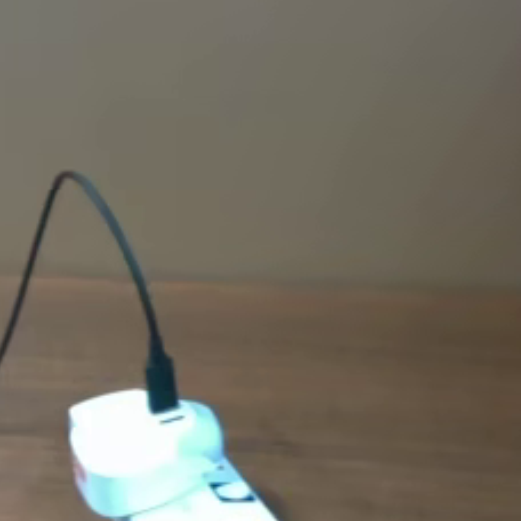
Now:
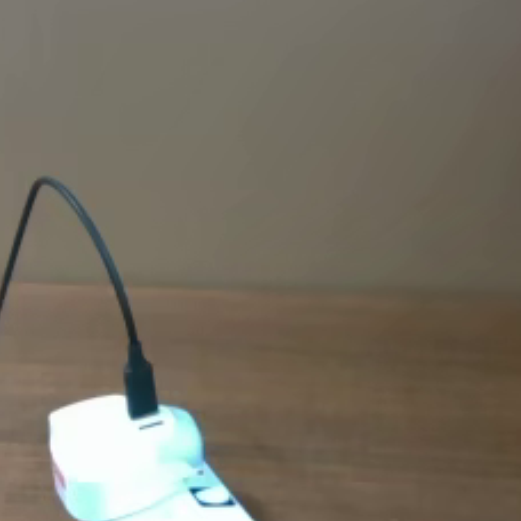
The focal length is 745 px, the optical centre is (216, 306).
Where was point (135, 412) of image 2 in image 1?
[156, 407]
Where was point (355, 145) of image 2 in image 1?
[376, 139]
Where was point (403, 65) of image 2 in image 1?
[425, 58]
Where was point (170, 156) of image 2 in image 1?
[190, 151]
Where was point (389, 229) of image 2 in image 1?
[410, 224]
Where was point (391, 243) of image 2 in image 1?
[412, 238]
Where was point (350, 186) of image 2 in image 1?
[371, 180]
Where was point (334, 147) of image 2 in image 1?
[355, 141]
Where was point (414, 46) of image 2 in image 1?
[437, 39]
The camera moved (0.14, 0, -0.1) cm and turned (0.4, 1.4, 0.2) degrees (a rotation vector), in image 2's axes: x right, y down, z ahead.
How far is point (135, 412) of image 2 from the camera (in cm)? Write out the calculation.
Same point in image 1: (156, 407)
Lens distortion: small
Without the rotation = (156, 407) rotated by (-0.4, -1.4, -0.2) degrees = (138, 413)
Disparity in x = 138 - 135 = 3 px, too small to triangulate
Depth ≈ 35.6 cm
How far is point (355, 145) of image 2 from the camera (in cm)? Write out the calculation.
Same point in image 1: (376, 139)
Lens distortion: small
Without the rotation = (376, 139) rotated by (-0.4, -1.4, -0.2) degrees = (356, 145)
Disparity in x = 356 - 355 = 1 px, too small to triangulate
Depth ≈ 59.6 cm
